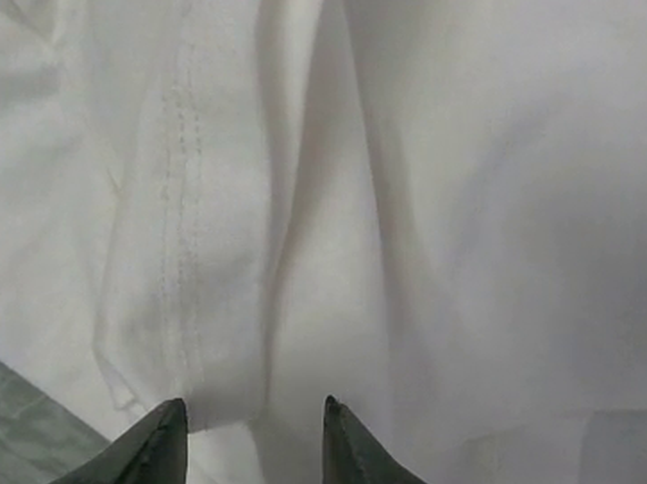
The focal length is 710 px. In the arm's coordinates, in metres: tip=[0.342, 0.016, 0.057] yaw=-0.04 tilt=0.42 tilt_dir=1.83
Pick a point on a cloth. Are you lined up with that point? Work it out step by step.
Cloth: at (470, 172)
Going straight down, the gripper lands at: (258, 395)
Offset right in the image ~ 0.044 m
Offset up in the image ~ 0.044 m
Image right, in the arm's axes = (cos(yaw), sin(yaw)) = (cos(-0.04), sin(-0.04)) = (0.999, -0.040)
Image up, in the arm's axes = (-sin(yaw), cos(yaw)) = (0.040, 0.999)
Move = offset right * image right + offset up * image up = 0.044 * (0.999, -0.040) + 0.044 * (0.040, 0.999) = (0.046, 0.042) m
Target = tip + move = (0.342, 0.016) + (0.046, 0.042) = (0.388, 0.058) m
Distance to move = sqrt(0.046**2 + 0.042**2) = 0.062 m
Lined up (within 0.02 m)? 0.062 >= 0.02, so no
